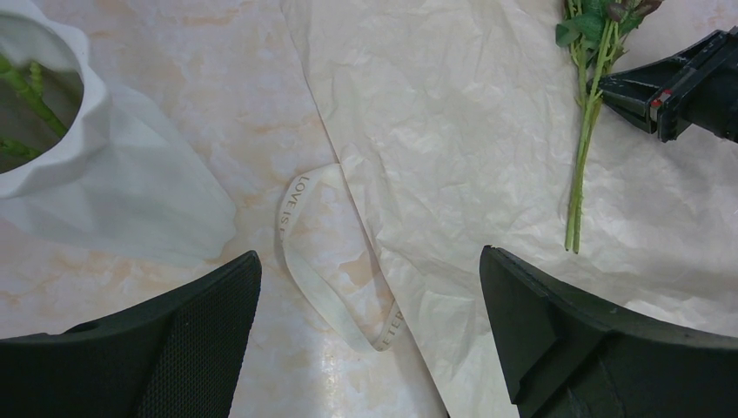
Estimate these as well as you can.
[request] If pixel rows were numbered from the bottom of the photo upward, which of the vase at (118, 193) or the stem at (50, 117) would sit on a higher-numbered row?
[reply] the stem
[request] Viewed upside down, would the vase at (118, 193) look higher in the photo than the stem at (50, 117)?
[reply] yes
